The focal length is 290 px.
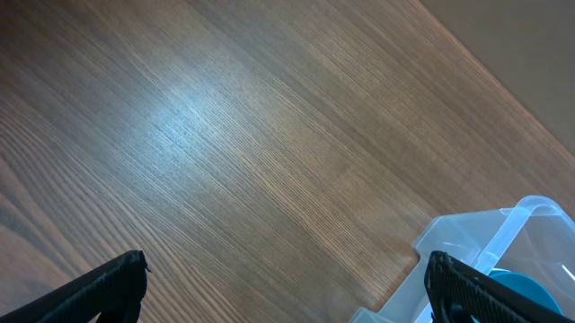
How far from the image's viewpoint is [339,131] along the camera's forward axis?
392mm

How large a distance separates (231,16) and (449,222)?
404 mm

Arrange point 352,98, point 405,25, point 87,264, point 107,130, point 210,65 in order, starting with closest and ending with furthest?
point 87,264
point 107,130
point 210,65
point 352,98
point 405,25

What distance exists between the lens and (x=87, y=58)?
1.141ft

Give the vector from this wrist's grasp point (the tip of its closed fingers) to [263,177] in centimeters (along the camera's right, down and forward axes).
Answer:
(-3.0, -1.5, 26.8)

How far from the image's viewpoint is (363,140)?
1.301 feet

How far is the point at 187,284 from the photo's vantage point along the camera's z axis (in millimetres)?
327

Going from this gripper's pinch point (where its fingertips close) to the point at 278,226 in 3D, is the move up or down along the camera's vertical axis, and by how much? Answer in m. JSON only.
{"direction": "down", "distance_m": 0.045}

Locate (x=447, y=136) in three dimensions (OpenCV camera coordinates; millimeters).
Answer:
(232, -37, 422)

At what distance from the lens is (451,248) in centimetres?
36.3

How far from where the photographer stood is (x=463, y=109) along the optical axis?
0.436 metres

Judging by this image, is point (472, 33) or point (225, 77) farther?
point (472, 33)

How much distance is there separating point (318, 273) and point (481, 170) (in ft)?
0.926

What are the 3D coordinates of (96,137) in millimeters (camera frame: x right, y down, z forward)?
(-222, -28, 335)

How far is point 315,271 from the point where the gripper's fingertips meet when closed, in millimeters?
281

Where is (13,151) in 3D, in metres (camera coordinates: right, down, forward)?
(-0.301, -0.012, 0.317)

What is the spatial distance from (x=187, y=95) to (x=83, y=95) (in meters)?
0.118

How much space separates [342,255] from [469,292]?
304mm

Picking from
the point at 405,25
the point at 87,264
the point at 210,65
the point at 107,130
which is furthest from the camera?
the point at 405,25

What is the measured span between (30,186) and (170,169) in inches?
5.74

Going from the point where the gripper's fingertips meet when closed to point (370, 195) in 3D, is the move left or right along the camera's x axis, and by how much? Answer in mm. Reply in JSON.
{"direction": "right", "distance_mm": 109}

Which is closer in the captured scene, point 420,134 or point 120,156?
point 120,156

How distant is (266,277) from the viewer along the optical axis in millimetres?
344

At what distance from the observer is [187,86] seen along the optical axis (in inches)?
14.36

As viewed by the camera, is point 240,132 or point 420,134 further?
point 420,134

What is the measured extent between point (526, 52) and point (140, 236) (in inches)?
25.00

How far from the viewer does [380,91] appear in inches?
16.31
